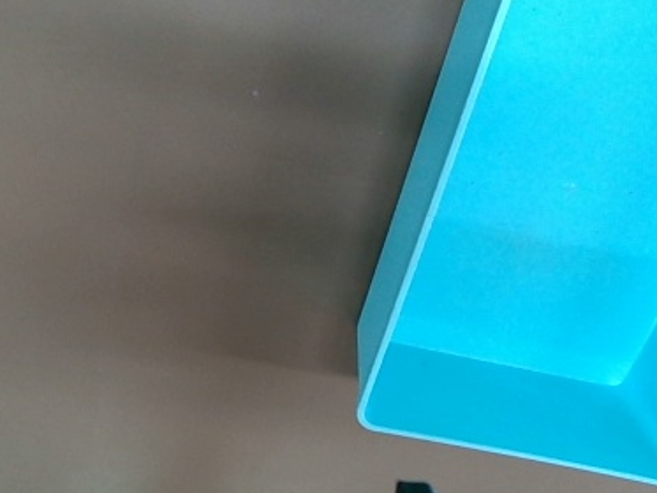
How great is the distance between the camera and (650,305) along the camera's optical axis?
1.776ft

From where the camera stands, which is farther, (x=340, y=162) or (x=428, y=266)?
(x=428, y=266)

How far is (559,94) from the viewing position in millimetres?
467

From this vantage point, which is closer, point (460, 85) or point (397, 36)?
point (460, 85)

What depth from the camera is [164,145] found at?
46.2 centimetres

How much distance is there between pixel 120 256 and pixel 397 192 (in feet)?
0.678

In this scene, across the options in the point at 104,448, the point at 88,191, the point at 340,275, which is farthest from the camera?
the point at 104,448

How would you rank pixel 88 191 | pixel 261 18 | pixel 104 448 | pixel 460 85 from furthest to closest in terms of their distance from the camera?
1. pixel 104 448
2. pixel 88 191
3. pixel 261 18
4. pixel 460 85

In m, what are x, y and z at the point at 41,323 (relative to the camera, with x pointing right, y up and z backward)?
(-0.226, -0.060, -0.513)

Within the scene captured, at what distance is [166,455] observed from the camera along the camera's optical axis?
57.5cm

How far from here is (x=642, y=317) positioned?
545mm

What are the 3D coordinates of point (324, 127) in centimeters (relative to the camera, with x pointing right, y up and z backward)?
(-0.4, 8.0, -46.5)

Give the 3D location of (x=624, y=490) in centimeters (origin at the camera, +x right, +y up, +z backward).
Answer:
(25.4, -21.2, -62.1)

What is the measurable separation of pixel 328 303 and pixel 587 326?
19.9 cm

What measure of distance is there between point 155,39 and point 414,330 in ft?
0.939

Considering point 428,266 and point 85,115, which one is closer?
point 85,115

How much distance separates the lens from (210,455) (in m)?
0.578

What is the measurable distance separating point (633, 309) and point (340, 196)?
241 mm

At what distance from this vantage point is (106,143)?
0.458 m

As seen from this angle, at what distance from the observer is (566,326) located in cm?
54.5

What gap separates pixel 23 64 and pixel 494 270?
1.188 ft

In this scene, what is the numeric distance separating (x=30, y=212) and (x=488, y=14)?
331 mm

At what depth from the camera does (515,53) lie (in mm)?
454
